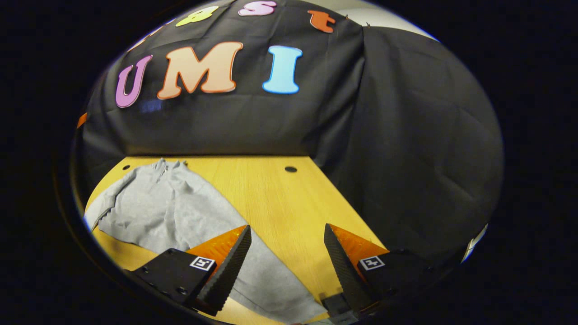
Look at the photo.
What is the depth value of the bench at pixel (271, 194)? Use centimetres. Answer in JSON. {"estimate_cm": 45.5}
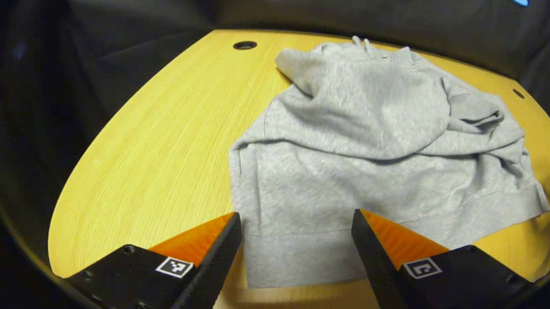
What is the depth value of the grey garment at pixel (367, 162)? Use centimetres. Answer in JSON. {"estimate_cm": 20.3}
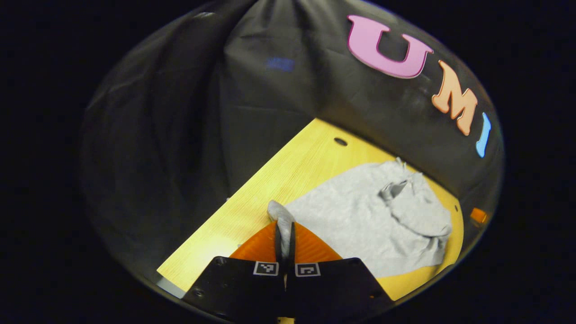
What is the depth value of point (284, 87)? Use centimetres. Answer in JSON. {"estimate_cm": 46.9}
